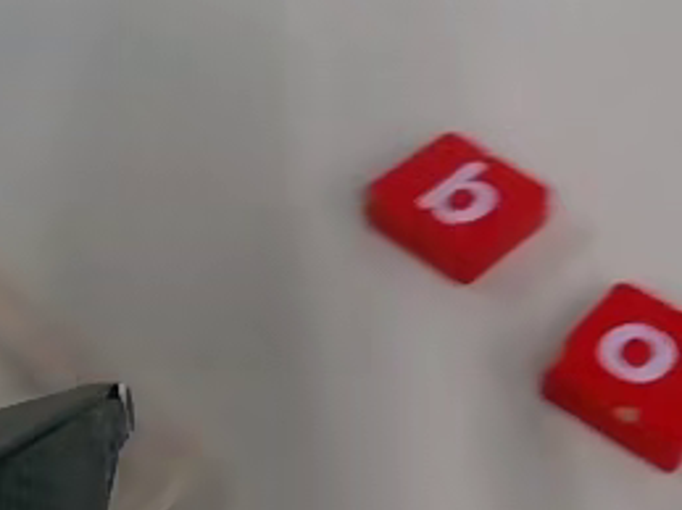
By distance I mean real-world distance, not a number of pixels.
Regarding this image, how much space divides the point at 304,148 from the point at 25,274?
68 millimetres

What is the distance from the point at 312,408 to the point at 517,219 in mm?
61

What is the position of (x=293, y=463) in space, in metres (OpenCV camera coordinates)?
(-0.008, 0.038, 0.187)

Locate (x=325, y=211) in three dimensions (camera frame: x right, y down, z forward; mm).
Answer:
(-3, -9, 231)

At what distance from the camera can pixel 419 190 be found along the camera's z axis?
225 millimetres

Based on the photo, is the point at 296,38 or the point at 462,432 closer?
the point at 462,432

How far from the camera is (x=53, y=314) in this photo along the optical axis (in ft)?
0.686

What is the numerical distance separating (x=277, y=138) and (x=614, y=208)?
0.079m

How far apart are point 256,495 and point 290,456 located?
10 mm

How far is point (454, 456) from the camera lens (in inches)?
7.40

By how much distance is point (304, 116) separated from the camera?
25.2cm

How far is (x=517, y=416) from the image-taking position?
0.194 meters

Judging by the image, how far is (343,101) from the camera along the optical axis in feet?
0.840

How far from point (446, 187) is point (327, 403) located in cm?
5.8

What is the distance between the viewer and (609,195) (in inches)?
9.19

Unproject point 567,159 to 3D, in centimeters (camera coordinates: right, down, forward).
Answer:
(5.3, -2.2, 24.2)

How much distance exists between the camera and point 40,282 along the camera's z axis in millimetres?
215

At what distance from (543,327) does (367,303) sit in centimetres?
3.6

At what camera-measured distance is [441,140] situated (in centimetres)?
23.7
